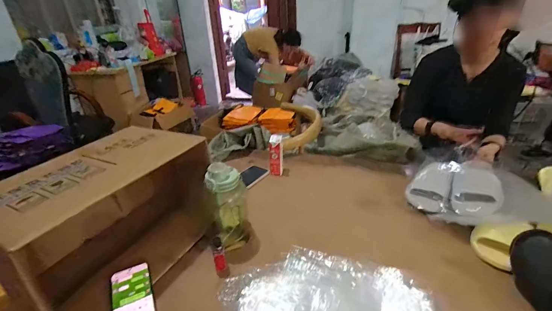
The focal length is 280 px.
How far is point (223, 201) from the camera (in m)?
0.615
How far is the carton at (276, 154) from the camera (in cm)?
95.5
